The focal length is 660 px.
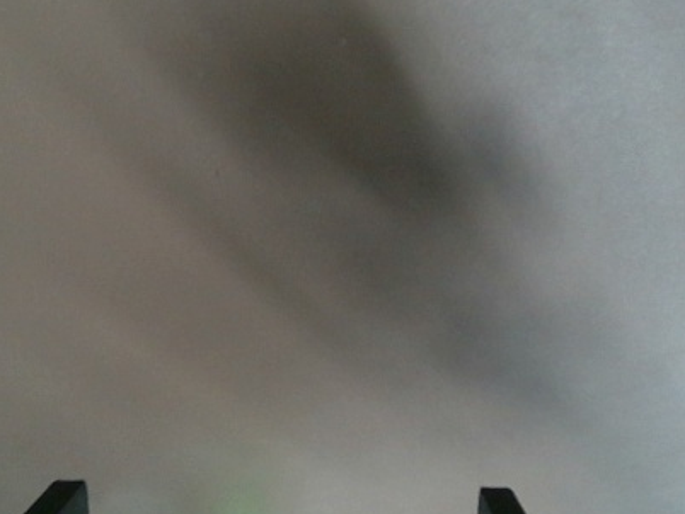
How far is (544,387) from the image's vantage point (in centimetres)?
50.6

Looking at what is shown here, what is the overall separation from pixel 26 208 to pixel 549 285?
325mm

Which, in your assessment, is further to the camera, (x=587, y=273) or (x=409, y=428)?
(x=409, y=428)

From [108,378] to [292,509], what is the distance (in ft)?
0.815

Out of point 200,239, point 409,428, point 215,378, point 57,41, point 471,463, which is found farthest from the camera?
point 471,463

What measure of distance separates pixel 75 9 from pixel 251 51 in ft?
0.268

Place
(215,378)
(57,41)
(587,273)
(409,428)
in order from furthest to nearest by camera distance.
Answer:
(409,428), (215,378), (587,273), (57,41)

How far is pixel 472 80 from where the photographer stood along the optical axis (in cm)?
33.2

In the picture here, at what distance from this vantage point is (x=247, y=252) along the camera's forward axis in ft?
1.327

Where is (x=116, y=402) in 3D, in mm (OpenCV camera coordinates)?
(-175, 113, 504)

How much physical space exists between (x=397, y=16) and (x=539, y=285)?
0.206 metres

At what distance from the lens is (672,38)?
12.63 inches

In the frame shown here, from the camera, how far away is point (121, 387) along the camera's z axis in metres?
0.490

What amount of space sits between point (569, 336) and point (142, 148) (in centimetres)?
31.2

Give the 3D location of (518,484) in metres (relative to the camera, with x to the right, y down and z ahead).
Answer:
(0.163, 0.211, 0.609)

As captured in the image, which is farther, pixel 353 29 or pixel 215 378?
pixel 215 378

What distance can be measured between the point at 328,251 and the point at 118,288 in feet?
0.453

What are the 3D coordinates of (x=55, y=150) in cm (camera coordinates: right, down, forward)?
(-15.4, -5.7, 35.1)

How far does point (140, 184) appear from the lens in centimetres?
36.8

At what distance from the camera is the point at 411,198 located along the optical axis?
380mm

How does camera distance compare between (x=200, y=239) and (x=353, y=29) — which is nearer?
(x=353, y=29)

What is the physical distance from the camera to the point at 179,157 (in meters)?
0.357

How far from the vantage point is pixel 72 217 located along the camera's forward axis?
0.381 metres
